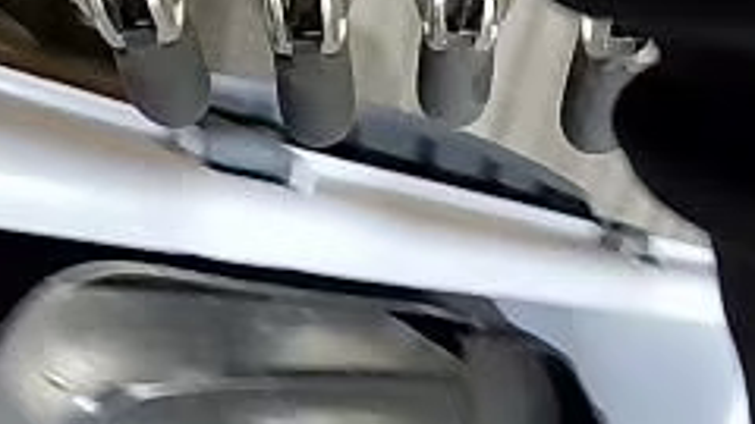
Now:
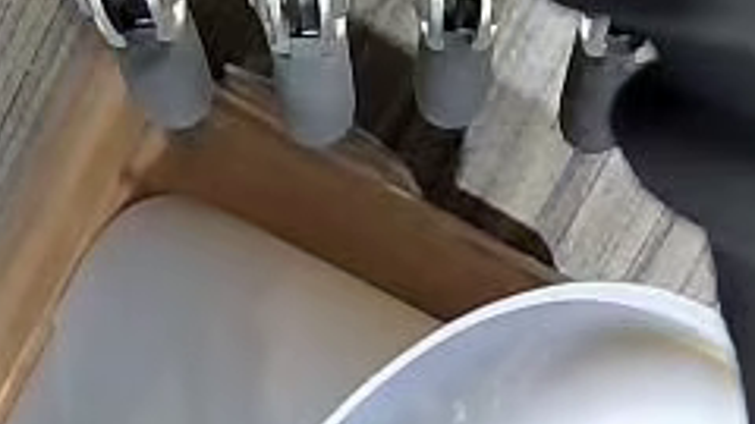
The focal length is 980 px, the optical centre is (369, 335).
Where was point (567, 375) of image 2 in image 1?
out of view
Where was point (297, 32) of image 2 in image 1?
on the gripper
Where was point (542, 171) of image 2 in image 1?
out of view
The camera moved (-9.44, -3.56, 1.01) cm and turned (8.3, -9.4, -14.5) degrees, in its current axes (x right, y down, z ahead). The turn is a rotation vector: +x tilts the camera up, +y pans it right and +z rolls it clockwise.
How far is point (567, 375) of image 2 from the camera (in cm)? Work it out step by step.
Match in image 1: out of view, so can't triangulate
Depth by eye ≈ 14.6 cm
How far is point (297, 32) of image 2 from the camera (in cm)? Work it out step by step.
Match in image 1: it moves with the camera, so can't triangulate
Depth by eye ≈ 16.2 cm
